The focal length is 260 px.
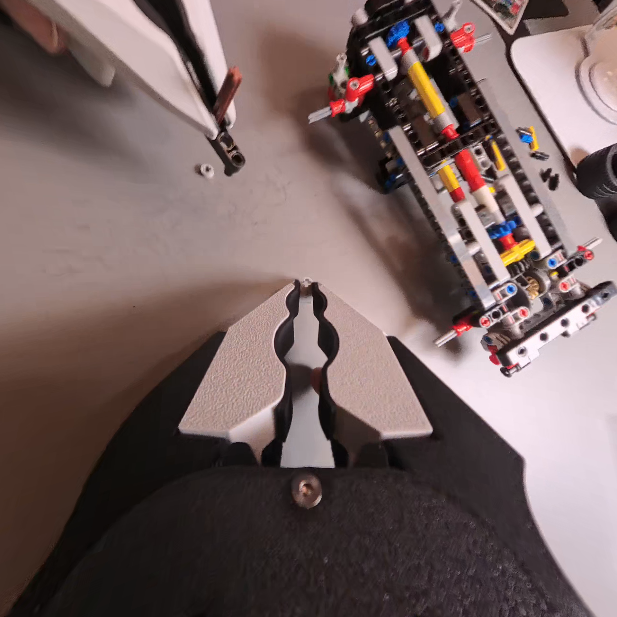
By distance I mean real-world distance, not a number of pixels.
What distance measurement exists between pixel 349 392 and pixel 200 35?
0.13 m

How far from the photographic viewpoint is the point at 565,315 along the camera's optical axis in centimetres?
15.1

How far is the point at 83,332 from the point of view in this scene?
13.2 cm

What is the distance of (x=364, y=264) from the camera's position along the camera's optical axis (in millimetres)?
179

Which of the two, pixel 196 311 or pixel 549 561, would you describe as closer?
pixel 549 561

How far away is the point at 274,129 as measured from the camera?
0.595ft

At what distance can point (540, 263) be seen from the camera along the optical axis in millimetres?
158

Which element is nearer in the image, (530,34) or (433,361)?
(433,361)

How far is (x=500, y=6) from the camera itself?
273 mm

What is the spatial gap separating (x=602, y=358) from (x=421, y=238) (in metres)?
0.19

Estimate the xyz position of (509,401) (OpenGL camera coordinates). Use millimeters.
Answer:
(146, -67, -188)

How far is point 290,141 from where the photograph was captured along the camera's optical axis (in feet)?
0.60

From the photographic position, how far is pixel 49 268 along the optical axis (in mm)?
133

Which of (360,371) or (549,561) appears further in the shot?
(360,371)

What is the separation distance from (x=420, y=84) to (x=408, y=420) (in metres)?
0.18

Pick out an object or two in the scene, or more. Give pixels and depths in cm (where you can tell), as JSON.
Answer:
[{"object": "short black beam", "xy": [230, 153], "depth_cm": 11.6}, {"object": "small grey bush", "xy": [305, 282]}, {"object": "chassis", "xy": [467, 173], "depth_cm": 15.3}]

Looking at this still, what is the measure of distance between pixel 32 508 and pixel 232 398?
0.13 m

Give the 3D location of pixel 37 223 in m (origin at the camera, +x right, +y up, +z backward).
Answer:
(-0.142, 0.045, -0.136)
